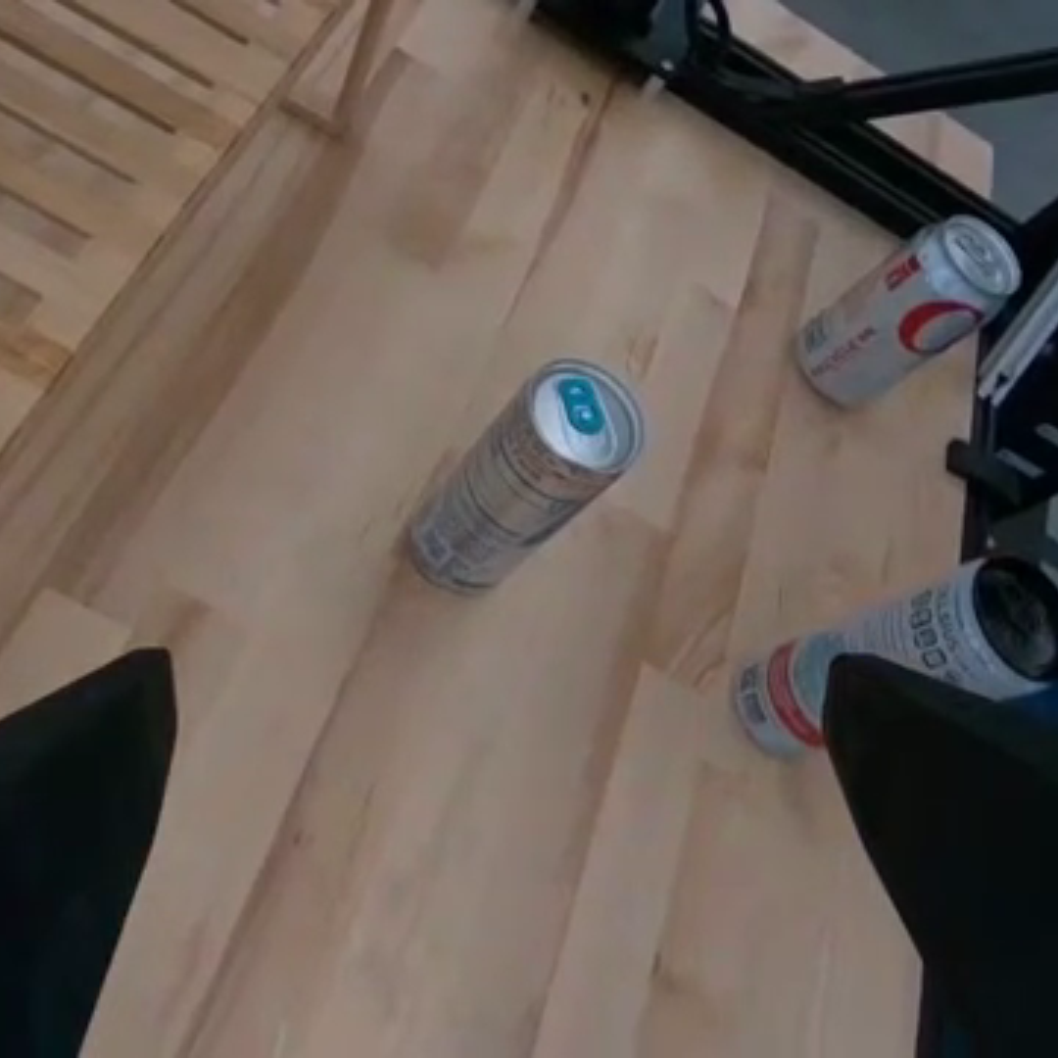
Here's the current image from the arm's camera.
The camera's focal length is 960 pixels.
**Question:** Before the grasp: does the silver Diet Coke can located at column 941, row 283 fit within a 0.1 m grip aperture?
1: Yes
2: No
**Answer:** 1

